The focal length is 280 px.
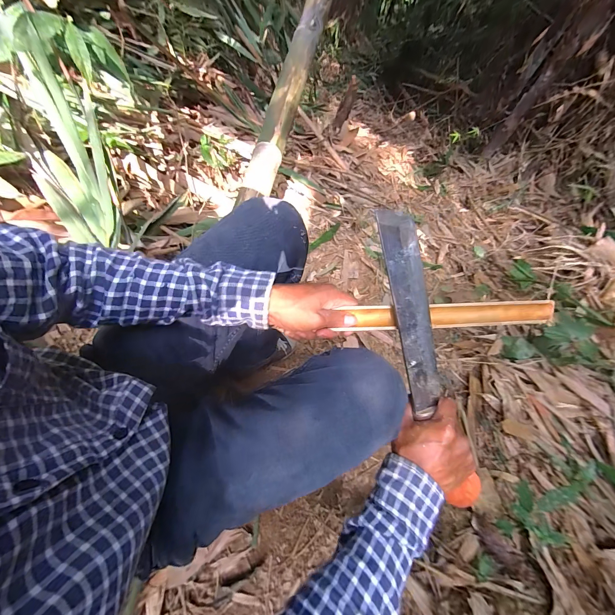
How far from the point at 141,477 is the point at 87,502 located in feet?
0.15

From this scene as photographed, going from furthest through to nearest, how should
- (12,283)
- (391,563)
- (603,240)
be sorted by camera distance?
(603,240) → (391,563) → (12,283)

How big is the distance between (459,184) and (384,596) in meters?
2.80

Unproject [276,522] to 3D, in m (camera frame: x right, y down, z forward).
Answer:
(-0.064, 0.450, 0.592)

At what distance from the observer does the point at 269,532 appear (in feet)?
1.91

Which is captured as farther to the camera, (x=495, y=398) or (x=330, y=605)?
(x=495, y=398)

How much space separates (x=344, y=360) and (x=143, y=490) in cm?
24.0

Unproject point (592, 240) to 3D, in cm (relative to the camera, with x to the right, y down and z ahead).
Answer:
(129.8, -30.4, 128.9)

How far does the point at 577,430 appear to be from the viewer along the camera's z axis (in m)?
0.88

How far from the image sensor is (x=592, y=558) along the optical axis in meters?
0.61

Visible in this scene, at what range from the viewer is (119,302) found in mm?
309

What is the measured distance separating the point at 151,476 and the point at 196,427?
89mm

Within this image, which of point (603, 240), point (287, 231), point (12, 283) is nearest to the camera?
point (12, 283)

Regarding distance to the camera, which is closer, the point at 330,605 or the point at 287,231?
the point at 330,605

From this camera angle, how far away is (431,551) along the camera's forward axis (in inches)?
22.57

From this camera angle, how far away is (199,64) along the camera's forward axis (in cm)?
137.2

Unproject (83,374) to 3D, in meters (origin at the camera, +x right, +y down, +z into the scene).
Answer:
(-0.269, 0.080, 0.339)

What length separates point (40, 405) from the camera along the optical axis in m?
0.26

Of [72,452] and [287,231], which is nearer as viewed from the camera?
[72,452]

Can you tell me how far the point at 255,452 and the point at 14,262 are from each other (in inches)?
11.31

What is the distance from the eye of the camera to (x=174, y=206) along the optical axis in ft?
2.42

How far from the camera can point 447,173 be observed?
2434 mm

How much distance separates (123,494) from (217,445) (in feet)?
0.35
